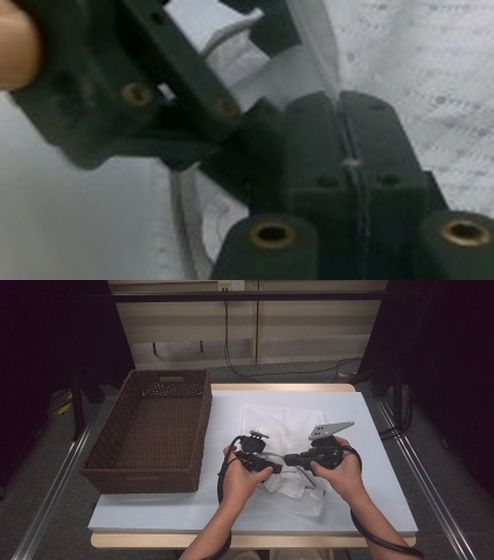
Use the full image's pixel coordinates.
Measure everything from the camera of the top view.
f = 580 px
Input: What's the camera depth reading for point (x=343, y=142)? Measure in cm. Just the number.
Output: 9.4
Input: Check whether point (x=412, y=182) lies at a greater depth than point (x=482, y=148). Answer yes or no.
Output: No.
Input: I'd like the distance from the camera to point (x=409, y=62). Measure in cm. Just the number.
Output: 19.4
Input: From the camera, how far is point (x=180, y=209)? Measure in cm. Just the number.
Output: 23.3
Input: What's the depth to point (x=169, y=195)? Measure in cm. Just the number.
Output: 23.9
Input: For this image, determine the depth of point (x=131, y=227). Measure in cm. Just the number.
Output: 23.9
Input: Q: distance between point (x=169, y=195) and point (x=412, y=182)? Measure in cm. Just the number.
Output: 16.7
